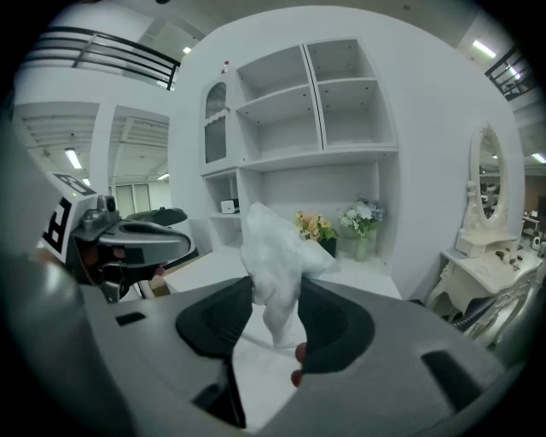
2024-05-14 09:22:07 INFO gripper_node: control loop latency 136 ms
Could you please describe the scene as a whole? This is a wide-angle view of an indoor space, with a gripper in the foreground holding a crumpled, whitish piece of soft material above a white surface. Behind it are a white shelving unit and two bunches of flowers, with an ornate dressing table and mirror to the right. Dark railings and ceiling lights can be seen higher up.
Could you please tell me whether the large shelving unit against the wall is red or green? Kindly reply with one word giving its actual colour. White
Now find how far the wad @ [275, 257] is from the spot at [312, 154]. Measure in mm. No need to be exact. Just the number. 479
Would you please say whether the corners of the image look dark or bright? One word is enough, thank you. Dark
Does the spot at [190, 270] lie beyond 300mm of the camera? True or false? true
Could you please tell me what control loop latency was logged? The logged control loop latency was 136 ms.
Camera distance of the wad @ [275, 257] in mm? No need to be exact. Just the number. 96
